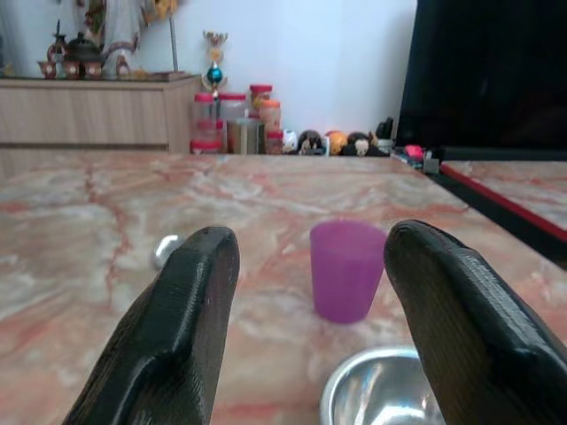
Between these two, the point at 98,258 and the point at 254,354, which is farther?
the point at 98,258

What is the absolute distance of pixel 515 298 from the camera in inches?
2.50

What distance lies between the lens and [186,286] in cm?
6.6

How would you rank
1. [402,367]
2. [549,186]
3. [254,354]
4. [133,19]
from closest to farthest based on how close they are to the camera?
1. [402,367]
2. [254,354]
3. [549,186]
4. [133,19]

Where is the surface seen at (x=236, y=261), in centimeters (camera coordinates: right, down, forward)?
(-1.5, 1.4, 10.5)

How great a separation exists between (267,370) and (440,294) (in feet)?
0.787

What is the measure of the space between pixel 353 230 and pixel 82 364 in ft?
0.825

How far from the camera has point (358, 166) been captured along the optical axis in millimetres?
865

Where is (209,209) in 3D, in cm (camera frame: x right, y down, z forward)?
(-12.6, -0.7, 58.3)

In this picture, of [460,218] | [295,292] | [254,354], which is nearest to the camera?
[254,354]

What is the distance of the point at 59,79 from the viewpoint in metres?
0.939

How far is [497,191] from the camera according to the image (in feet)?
2.405

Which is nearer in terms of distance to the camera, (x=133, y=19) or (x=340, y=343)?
(x=340, y=343)

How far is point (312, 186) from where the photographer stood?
2.320 ft

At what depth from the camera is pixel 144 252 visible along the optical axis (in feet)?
1.471

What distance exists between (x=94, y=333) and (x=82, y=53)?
0.978 meters

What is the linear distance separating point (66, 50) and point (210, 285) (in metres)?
1.221

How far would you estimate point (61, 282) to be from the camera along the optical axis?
1.257 feet

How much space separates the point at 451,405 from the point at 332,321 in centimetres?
27.2

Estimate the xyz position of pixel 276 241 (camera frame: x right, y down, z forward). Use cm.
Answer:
(-1.5, 3.7, 48.6)

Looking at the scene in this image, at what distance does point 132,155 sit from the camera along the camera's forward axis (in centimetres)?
86.7

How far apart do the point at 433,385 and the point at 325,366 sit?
0.745ft

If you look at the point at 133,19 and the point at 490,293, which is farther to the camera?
the point at 133,19
